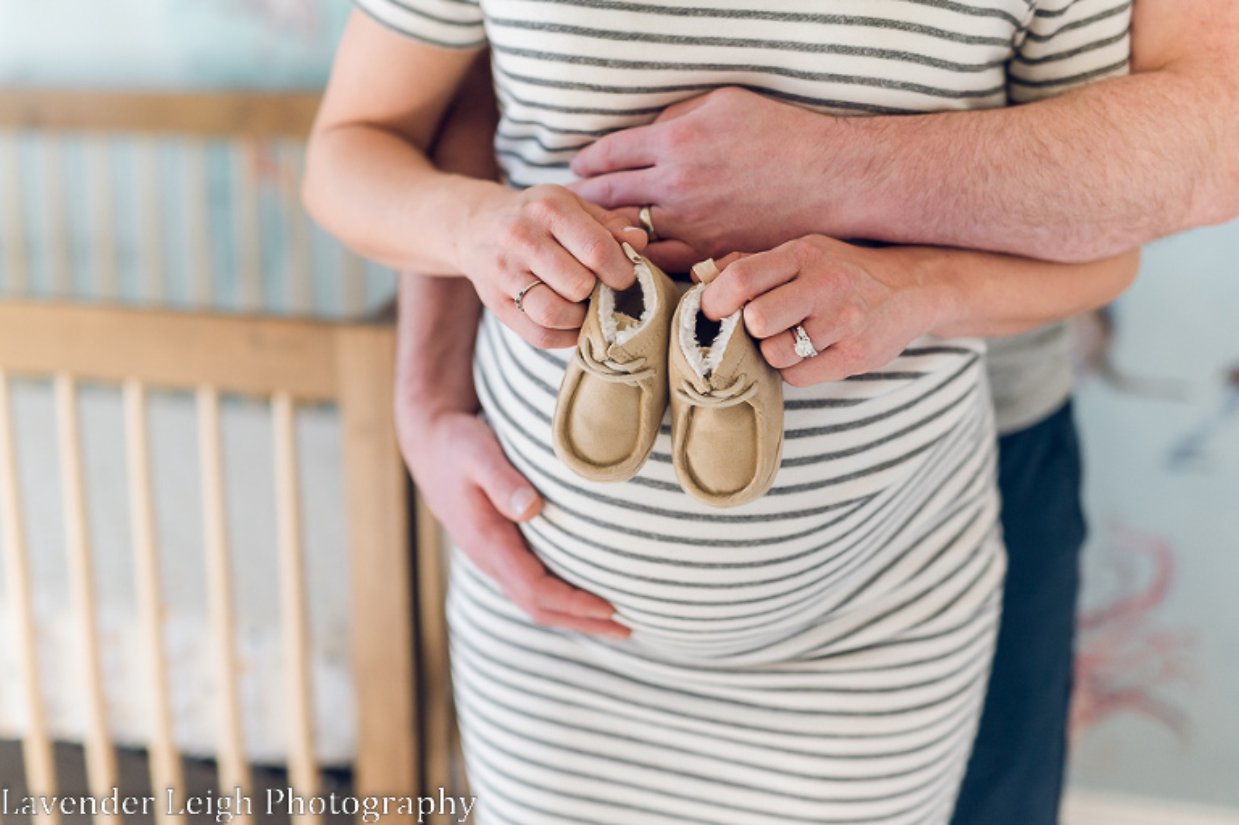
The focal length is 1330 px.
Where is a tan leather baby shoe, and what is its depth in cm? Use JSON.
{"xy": [617, 378], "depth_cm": 64.4}
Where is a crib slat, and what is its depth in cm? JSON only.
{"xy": [221, 593], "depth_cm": 108.9}
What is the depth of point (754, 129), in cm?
72.0
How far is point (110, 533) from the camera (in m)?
1.464
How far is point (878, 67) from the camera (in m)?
0.734
